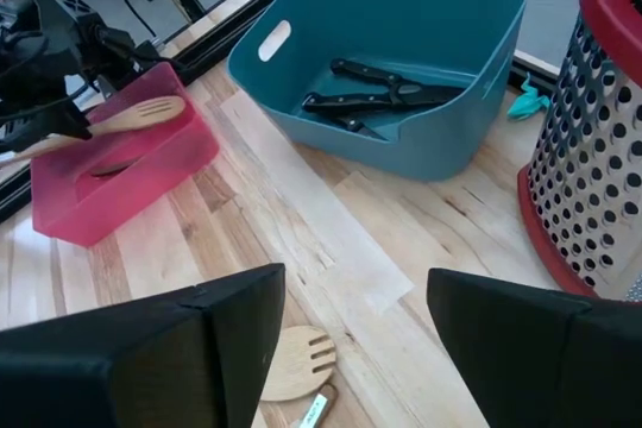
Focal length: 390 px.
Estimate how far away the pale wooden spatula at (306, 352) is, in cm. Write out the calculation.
True span ~ 6.3 cm
Edge pixels: (292, 399), (314, 327)
Span in the image = sqrt((314 - 292)**2 + (399 - 327)**2) = 75 px
Distance from the camera = focal length * true span / span in the image = 390 * 6.3 / 75 = 32.8 cm
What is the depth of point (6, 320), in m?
0.512
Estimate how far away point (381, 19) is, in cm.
45.6
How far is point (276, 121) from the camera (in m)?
0.443
